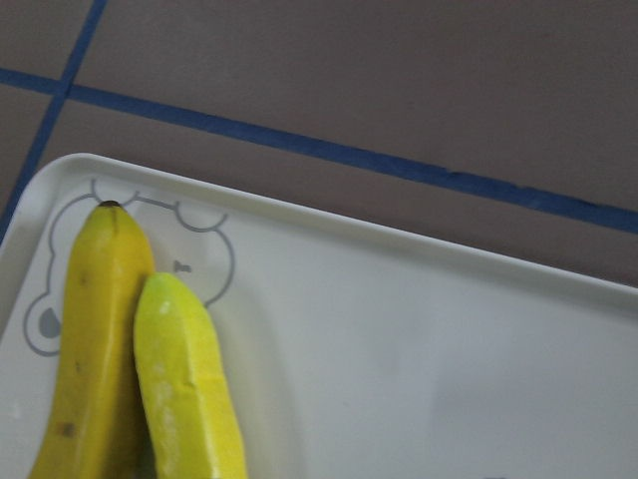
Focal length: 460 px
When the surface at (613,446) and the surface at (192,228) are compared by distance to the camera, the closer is the surface at (613,446).
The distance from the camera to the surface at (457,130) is 23.0 cm.
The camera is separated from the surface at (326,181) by 23.8 cm.
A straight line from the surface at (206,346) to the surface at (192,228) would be 6.7 cm long.
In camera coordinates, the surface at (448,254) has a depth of 21.6 cm.
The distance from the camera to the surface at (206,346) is 21.2 cm.
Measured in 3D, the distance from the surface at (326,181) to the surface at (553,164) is 10.9 cm.
